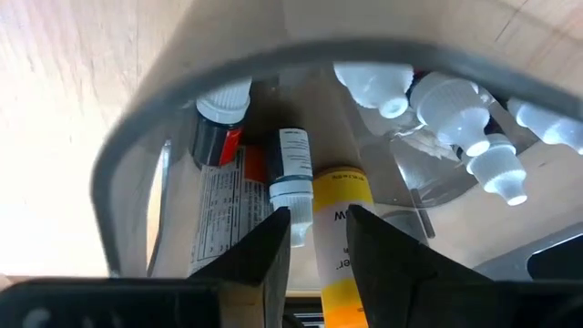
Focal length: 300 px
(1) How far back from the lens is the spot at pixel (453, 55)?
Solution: 110 mm from the camera.
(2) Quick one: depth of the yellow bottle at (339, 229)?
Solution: Depth: 138 mm.
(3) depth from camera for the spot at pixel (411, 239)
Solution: Somewhere near 76 mm.
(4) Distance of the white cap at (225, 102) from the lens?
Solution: It's roughly 97 mm from the lens.
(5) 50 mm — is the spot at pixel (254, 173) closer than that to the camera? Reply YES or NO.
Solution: NO
